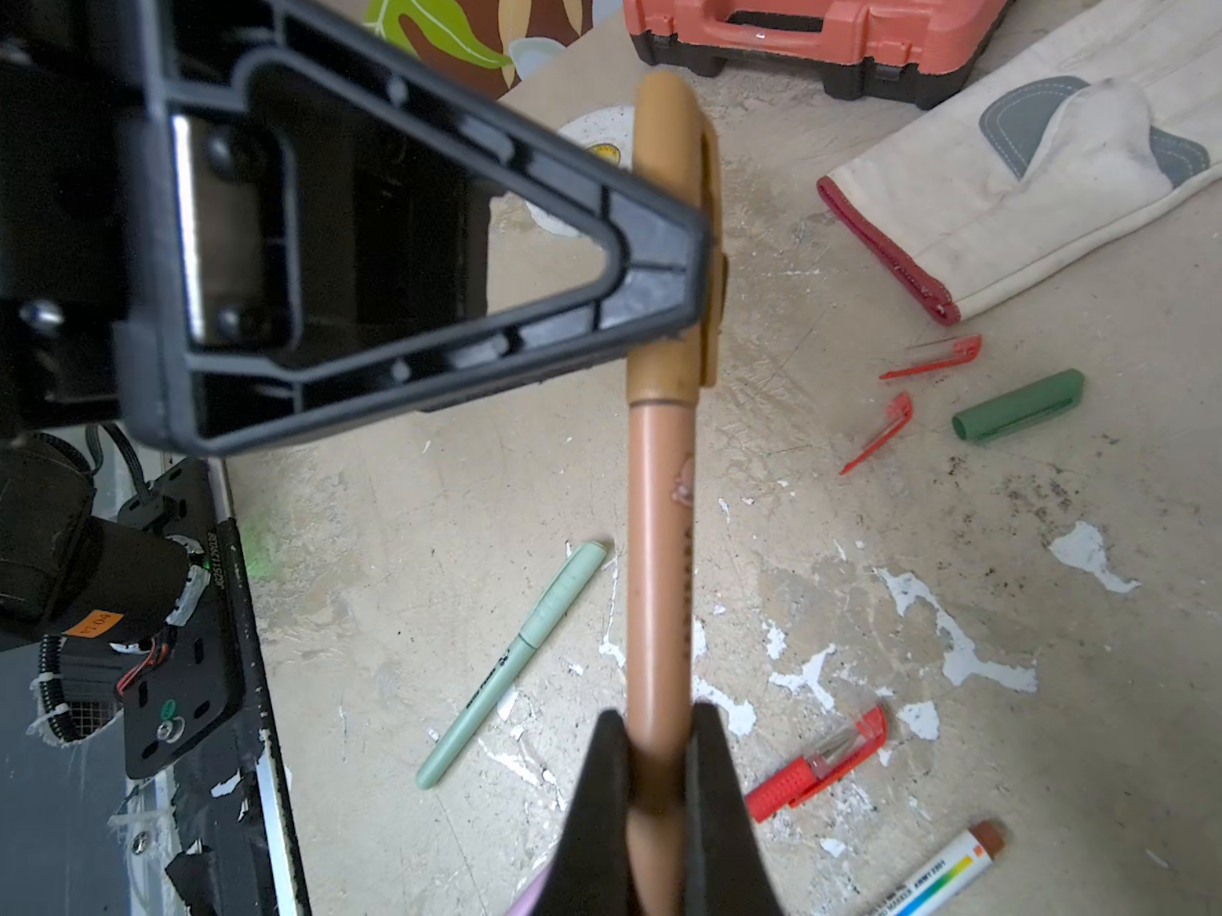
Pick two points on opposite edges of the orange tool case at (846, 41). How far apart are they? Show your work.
Actual size ≈ 25.8 cm
Edge pixels: (633, 41), (987, 41)
Size in pixels = 987 - 633 = 354 px
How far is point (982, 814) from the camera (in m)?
0.200
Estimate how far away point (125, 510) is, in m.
0.387
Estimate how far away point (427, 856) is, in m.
0.248
